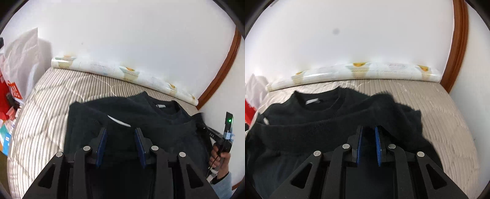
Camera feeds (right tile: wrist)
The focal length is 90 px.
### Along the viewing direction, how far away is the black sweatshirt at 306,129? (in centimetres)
15.1 centimetres.

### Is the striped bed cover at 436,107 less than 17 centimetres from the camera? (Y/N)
N.

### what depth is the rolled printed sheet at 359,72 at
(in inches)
11.6 inches.

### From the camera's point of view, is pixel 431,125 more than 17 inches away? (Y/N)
N.

